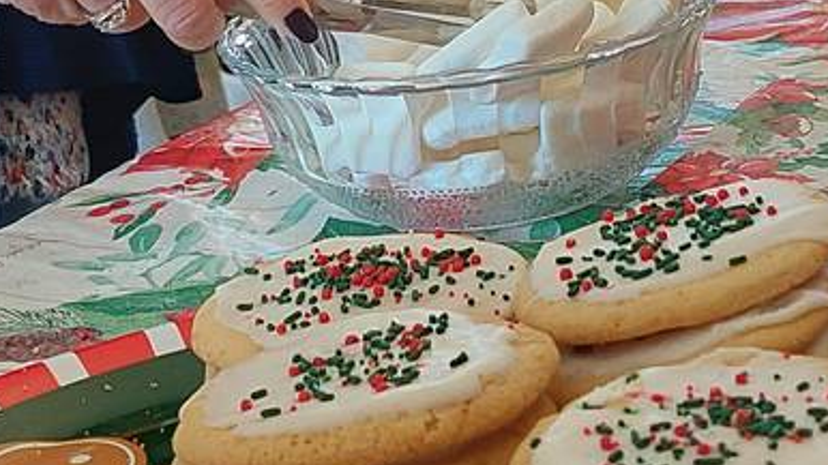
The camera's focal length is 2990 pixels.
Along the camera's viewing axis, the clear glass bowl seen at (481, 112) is 46 inches out.
